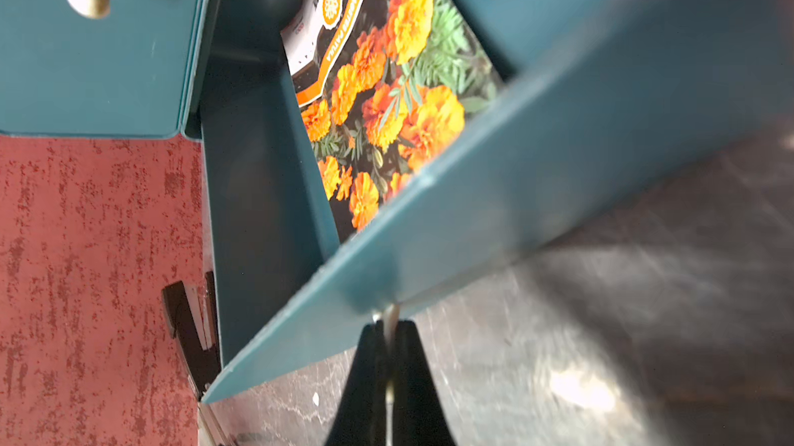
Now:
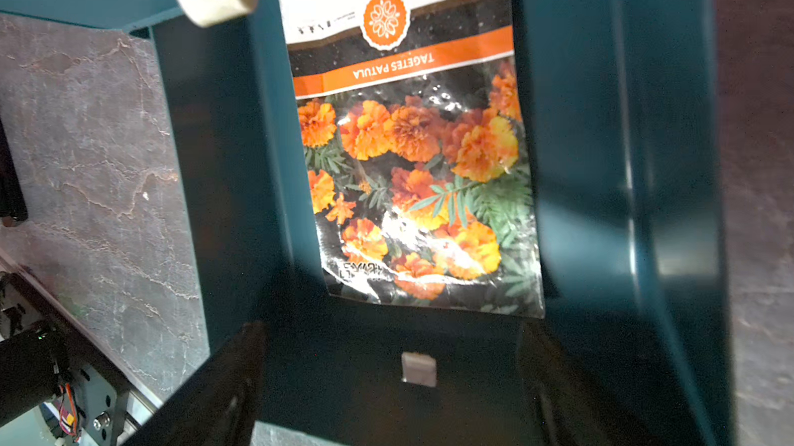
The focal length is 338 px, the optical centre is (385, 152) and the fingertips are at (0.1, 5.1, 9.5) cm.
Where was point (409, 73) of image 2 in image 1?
[352, 20]
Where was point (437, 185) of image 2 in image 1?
[393, 89]
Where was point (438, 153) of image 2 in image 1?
[385, 59]
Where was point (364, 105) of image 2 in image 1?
[338, 75]
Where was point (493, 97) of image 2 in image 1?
out of view
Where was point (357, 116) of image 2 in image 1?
[337, 89]
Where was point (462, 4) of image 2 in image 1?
out of view
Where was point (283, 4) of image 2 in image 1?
[288, 58]
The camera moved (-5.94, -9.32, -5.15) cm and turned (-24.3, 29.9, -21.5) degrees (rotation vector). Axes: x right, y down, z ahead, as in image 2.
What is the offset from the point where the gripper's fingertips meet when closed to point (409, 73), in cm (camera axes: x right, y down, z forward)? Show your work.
Same point in image 1: (352, 20)
Lens distortion: small
With the camera's turn undone = (352, 20) rotated by (24.3, -29.9, 21.5) degrees = (220, -302)
Disparity in y = -302 - 73 = -375 px
Pixels from centre = -302 - 152 = -454 px
Depth = (focal length * move down - pixels from centre * move ahead) / disparity = (338 * (-9.32) - (-454) * (-5.15)) / (-375) = (-3150.16 - 2338.1) / (-375) = -5488.26 / (-375) = 14.6 cm
Right of the camera ≈ 1.0 cm
Down from the camera ≈ -3.2 cm
Offset = (right, down, depth) - fingertips = (1.0, -3.2, 14.6) - (0.1, 5.1, 9.5) = (0.9, -8.3, 5.1) cm
Between the fingers? no
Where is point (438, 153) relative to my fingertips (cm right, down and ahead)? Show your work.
Same point in image 1: (385, 59)
Lens distortion: small
With the camera's turn undone = (385, 59) rotated by (24.3, -29.9, 21.5) degrees = (254, -188)
Disparity in y = -188 - 153 = -341 px
Pixels from centre = -188 - 152 = -340 px
Depth = (focal length * move down - pixels from centre * move ahead) / disparity = (338 * (-9.32) - (-340) * (-5.15)) / (-341) = (-3150.16 - 1751) / (-341) = -4901.16 / (-341) = 14.4 cm
Right of the camera = (x - centre x) * depth / focal length = (438 - 385) * 14.4 / 338 = 2.3 cm
Down from the camera = (y - centre y) * depth / focal length = (153 - 152) * 14.4 / 338 = 0.0 cm
Offset = (right, down, depth) - fingertips = (2.3, 0.0, 14.4) - (0.1, 5.1, 9.5) = (2.2, -5.1, 4.9) cm
Between the fingers? no
